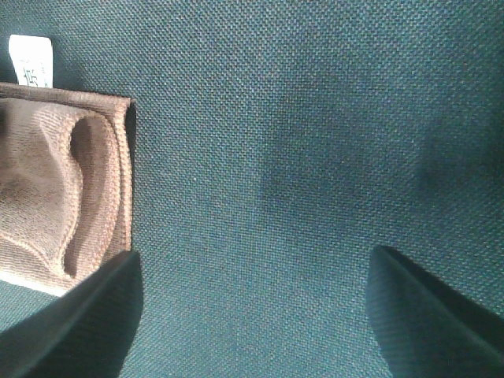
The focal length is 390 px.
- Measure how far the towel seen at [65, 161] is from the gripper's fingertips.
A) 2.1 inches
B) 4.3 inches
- B) 4.3 inches
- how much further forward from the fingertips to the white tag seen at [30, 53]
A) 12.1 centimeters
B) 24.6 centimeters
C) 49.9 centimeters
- A) 12.1 centimeters
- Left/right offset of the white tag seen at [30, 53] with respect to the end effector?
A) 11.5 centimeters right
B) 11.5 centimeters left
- B) 11.5 centimeters left
